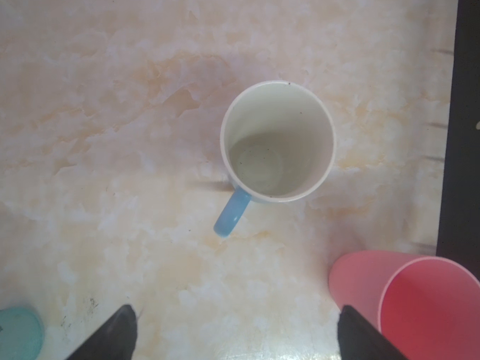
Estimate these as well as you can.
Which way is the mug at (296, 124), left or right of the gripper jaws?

right

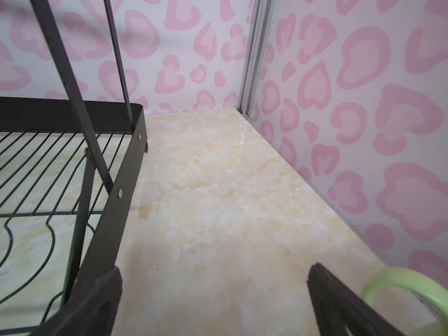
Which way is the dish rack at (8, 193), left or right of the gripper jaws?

left

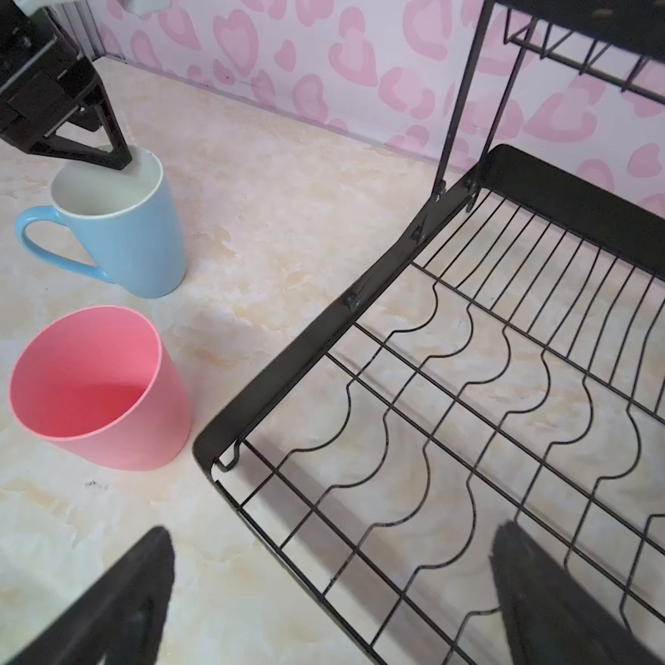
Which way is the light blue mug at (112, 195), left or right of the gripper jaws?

left

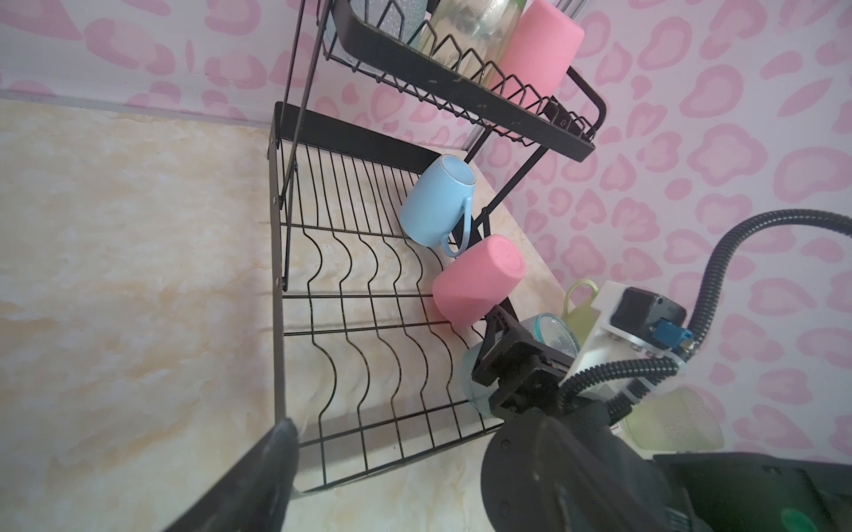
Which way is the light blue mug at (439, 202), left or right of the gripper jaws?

right

